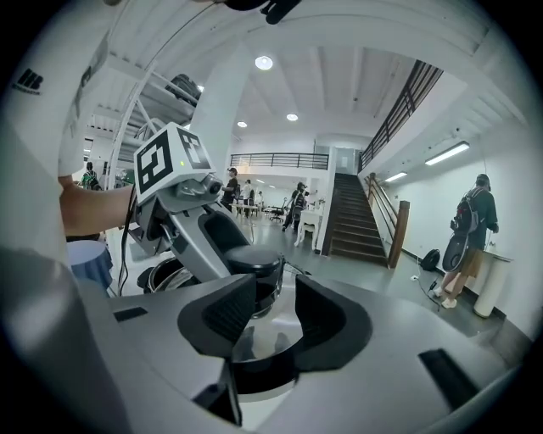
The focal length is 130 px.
(1) camera distance: the spot at pixel (333, 195) less than the spot at pixel (349, 199)? Return a boolean.
Solution: True
(2) how much deeper in the frame is the spot at pixel (349, 182) than the spot at pixel (372, 147)
Solution: 0.98 meters
(3) Could you check which is nearer to the camera, the spot at pixel (331, 251) or the spot at pixel (374, 274)?
Solution: The spot at pixel (374, 274)
